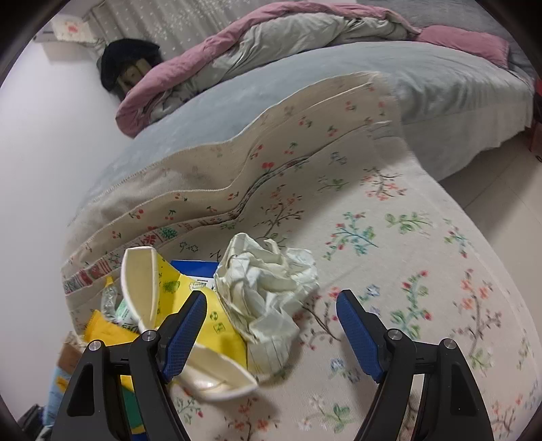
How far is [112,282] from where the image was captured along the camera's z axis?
0.198 meters

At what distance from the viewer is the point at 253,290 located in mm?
124

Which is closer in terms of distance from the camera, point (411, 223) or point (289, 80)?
point (411, 223)

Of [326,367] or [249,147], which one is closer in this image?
[326,367]

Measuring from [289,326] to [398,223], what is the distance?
0.451ft

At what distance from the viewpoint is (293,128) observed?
17.5cm

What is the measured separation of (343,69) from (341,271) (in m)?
0.363

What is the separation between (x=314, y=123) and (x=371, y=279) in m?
0.151

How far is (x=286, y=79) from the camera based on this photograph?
30.6 cm

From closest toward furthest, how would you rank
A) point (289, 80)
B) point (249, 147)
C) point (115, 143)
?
point (249, 147) < point (289, 80) < point (115, 143)

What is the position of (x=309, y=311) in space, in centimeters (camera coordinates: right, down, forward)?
(3.0, 5.9, 15.8)

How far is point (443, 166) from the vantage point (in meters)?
0.274

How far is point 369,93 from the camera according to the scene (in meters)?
0.172

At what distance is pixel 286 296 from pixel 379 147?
0.674 ft

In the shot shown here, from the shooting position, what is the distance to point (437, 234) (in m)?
0.150

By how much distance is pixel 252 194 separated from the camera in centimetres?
20.9

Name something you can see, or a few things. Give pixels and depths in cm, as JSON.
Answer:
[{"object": "crumpled paper", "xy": [267, 291], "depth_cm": 13.2}]

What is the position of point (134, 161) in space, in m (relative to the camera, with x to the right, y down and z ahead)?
(-0.230, -0.128, 0.276)
